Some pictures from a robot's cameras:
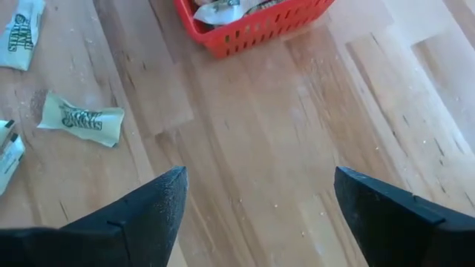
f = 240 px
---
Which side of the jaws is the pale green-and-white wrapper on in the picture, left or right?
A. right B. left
B.
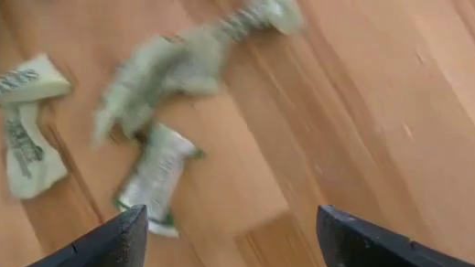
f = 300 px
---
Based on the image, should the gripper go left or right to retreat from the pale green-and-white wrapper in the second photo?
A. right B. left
A.
